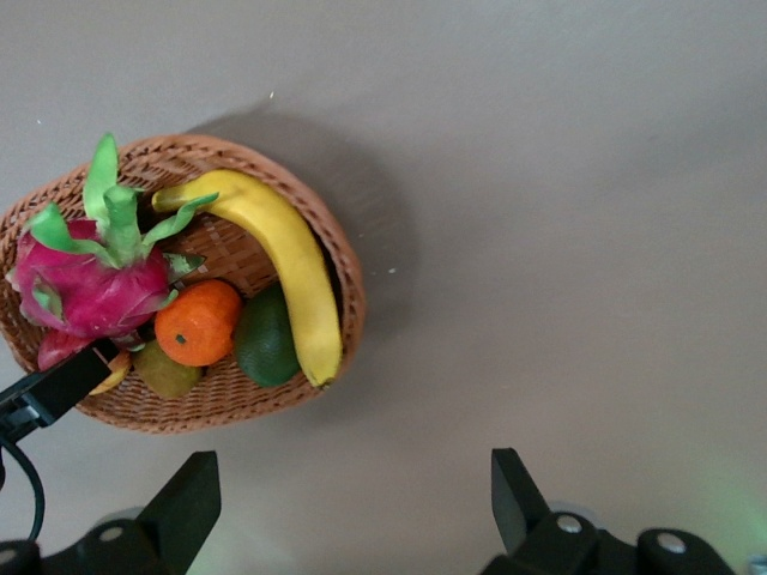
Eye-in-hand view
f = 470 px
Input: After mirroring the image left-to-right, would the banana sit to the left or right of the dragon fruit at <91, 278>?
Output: left
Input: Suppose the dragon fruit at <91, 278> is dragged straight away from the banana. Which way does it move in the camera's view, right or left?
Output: left
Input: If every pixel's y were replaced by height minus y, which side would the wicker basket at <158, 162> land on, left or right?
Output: left
